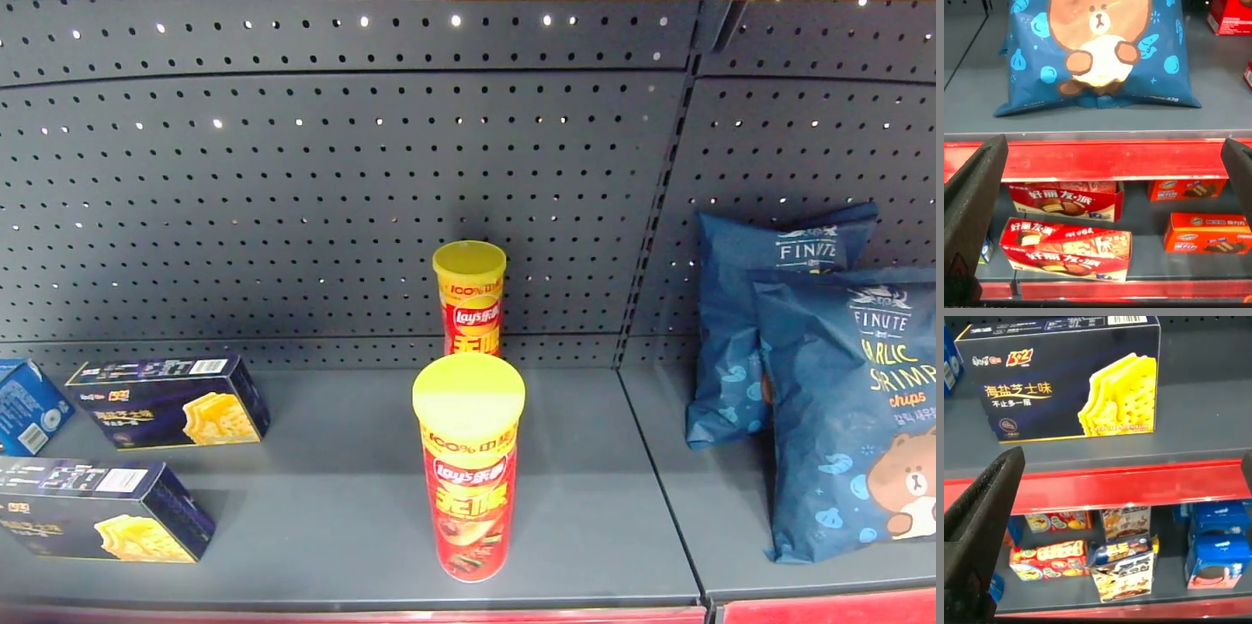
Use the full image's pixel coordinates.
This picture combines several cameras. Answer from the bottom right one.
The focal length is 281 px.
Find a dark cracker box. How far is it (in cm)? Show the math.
Location: (1065, 379)
Endpoints: (974, 383), (1157, 371)
Apparent span = √((1157 − 974)² + (383 − 371)²) = 183 px
True span ≈ 15.9 cm
Depth = focal length × true span ÷ apparent span = 281 × 15.9 ÷ 183 = 24.4 cm
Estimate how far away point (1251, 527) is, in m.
0.648
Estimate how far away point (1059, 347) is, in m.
0.225
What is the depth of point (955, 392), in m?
0.360
